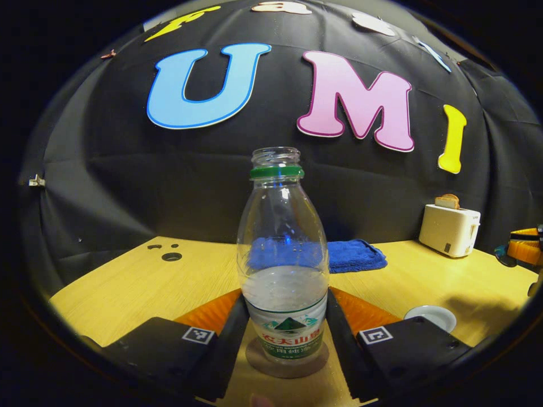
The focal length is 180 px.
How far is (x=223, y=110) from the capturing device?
0.332 metres

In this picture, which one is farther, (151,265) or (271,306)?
(151,265)

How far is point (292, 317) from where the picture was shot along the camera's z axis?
0.083m

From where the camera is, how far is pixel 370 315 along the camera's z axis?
7.0cm

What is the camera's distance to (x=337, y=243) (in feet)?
1.459

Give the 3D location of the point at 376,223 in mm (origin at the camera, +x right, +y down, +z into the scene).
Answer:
(297, 62, 447)

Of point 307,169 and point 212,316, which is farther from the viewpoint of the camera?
point 307,169

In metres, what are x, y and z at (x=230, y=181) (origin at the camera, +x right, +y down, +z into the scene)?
(-0.092, -0.057, 0.395)

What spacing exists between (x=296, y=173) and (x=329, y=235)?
409 millimetres

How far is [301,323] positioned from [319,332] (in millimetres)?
34

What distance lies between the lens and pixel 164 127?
1.121ft

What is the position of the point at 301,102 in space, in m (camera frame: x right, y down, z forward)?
(0.062, -0.251, 0.333)

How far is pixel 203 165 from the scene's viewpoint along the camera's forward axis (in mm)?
381

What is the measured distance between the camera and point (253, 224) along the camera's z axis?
91 millimetres

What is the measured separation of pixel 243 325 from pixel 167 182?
1.367 feet

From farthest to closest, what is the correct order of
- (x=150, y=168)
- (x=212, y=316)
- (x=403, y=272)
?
(x=150, y=168) → (x=403, y=272) → (x=212, y=316)

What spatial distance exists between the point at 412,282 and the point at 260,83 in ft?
1.928

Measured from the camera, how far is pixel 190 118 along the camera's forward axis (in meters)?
0.336

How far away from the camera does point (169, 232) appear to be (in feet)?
1.524

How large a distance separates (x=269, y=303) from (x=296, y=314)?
17 mm

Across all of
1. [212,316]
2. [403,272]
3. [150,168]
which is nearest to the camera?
[212,316]

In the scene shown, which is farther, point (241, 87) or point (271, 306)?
point (241, 87)
